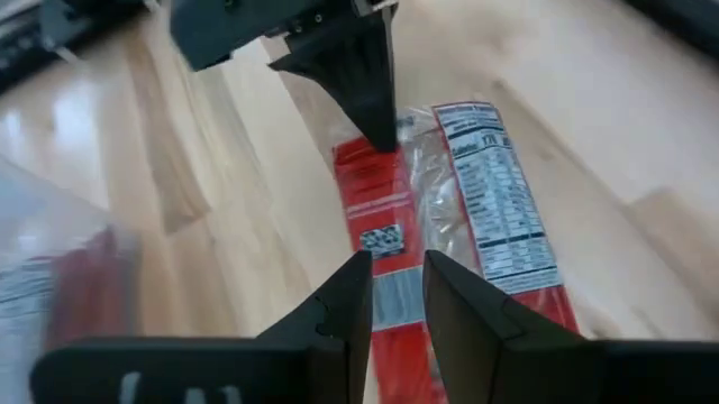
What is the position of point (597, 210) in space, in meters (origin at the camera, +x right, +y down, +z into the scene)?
(0.127, 0.005, 0.196)

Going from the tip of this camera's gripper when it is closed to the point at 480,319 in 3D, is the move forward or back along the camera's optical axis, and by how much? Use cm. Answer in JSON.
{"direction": "back", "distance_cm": 4.4}

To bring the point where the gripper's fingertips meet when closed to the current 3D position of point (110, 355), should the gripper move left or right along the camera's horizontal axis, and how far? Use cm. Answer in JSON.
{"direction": "left", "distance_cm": 3.4}

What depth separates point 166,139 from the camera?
0.310m

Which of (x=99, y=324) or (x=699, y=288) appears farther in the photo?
(x=99, y=324)

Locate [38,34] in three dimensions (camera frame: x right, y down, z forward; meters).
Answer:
(-0.361, -0.186, 0.394)

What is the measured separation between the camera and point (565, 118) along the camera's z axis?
0.728 ft

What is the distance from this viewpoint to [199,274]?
24.8cm

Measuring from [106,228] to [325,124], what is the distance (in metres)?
0.189

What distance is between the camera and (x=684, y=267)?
174 mm

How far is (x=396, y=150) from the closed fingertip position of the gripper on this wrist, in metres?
0.106

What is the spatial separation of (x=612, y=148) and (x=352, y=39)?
0.161 metres

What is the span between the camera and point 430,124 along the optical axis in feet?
0.683

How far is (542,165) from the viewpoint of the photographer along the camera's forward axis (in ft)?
0.702

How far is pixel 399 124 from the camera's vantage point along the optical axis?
202mm

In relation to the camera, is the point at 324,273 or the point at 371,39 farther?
the point at 324,273

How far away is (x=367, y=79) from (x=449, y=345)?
138 millimetres

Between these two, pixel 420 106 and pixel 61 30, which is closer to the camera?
pixel 420 106

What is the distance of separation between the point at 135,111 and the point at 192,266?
0.604 feet

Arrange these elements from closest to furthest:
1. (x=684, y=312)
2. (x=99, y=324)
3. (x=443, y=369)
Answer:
(x=443, y=369) < (x=684, y=312) < (x=99, y=324)

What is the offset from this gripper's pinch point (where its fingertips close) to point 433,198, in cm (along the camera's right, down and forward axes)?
(2.7, -2.1, 9.0)

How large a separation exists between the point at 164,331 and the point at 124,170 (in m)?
0.155

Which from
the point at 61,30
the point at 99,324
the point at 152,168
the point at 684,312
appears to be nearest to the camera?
the point at 684,312

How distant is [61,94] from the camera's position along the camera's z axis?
1.261 ft

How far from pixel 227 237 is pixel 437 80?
187 millimetres

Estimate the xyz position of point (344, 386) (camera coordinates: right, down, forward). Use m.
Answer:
(-0.004, 0.031, 0.060)

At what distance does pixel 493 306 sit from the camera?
69 millimetres
